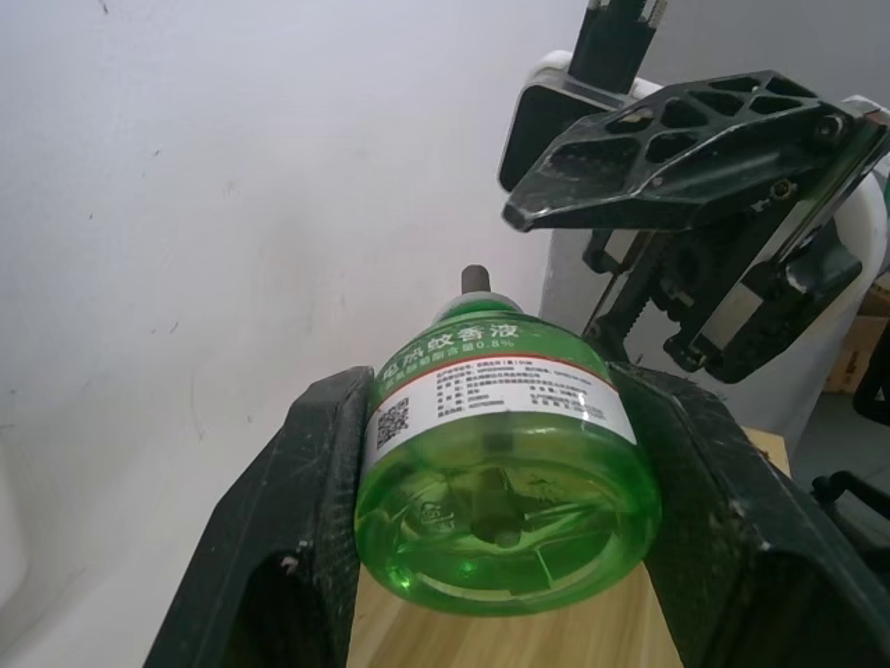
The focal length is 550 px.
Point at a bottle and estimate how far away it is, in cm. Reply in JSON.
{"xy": [508, 461], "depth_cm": 6.7}
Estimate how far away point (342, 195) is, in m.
0.303
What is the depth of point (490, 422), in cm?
6.7
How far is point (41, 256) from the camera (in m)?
0.167
